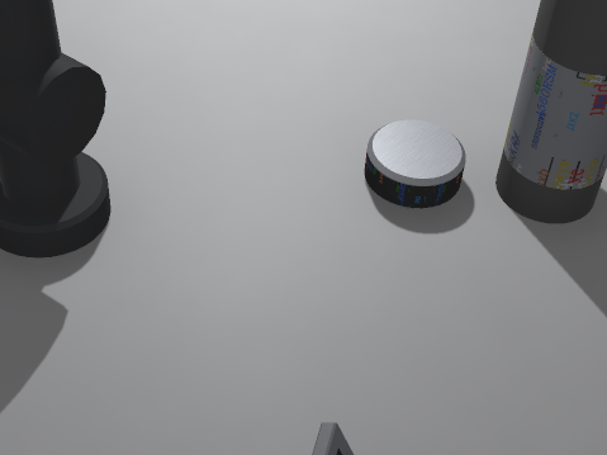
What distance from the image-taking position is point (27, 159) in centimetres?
75.8

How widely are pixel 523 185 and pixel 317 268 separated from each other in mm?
189

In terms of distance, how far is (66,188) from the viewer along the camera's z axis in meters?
0.79

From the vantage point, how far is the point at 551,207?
2.791 feet

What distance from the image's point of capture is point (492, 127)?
952 millimetres

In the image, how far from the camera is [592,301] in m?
0.80

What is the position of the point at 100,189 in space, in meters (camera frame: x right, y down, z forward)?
(-0.160, -0.030, 0.814)

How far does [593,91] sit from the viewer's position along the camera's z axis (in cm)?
76.5

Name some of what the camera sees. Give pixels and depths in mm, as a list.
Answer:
- can (415,164): 856 mm

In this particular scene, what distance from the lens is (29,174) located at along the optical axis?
2.521 feet

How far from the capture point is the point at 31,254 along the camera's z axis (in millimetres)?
798

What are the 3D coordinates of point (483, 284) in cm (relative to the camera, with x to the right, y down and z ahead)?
(14.4, 4.6, 81.0)
